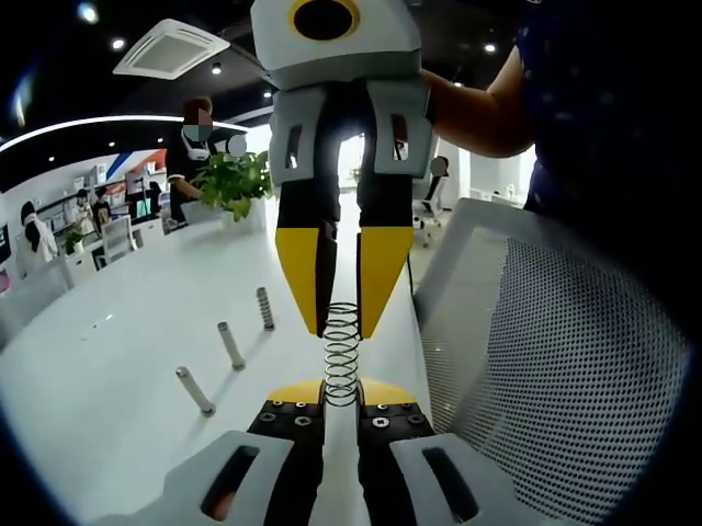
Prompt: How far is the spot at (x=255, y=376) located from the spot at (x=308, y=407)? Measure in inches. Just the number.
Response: 6.5

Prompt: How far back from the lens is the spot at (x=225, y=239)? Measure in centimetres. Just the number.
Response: 75.9

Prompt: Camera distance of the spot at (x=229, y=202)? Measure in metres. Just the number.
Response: 0.703

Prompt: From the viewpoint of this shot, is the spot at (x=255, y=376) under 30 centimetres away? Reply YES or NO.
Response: YES

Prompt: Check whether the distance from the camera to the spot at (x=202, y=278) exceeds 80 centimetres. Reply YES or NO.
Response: NO

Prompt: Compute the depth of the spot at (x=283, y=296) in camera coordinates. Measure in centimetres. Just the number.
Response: 36.5

